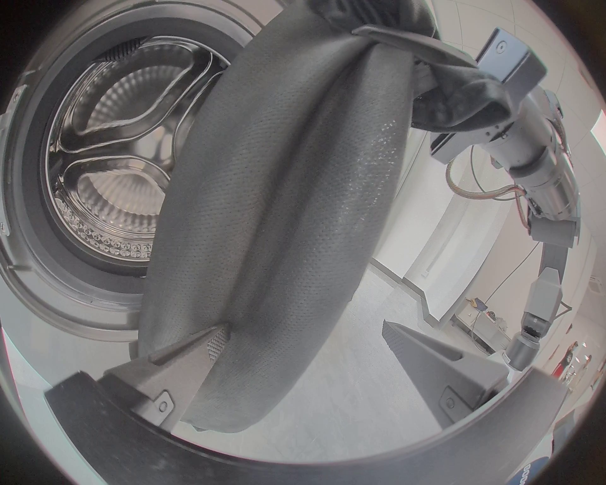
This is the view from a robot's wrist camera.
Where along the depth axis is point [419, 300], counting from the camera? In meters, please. 1.771 m
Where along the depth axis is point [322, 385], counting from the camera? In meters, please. 0.458 m
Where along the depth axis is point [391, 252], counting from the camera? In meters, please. 2.024 m
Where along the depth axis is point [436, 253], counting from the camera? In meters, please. 1.793 m
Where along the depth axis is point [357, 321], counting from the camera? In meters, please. 0.912 m
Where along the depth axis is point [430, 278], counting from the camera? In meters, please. 1.862 m
